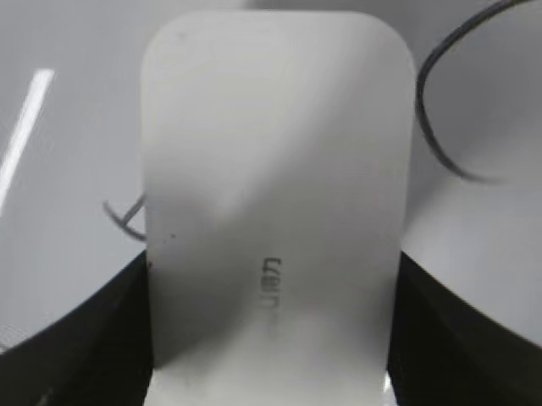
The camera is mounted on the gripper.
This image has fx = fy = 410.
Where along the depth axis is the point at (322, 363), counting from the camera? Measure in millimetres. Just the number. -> 107
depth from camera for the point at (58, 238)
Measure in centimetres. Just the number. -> 19.6
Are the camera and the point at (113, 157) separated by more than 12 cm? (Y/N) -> Y
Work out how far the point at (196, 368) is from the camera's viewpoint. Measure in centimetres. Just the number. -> 10.7
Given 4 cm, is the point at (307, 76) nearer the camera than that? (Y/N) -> N
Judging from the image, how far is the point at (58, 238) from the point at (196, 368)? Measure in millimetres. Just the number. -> 122
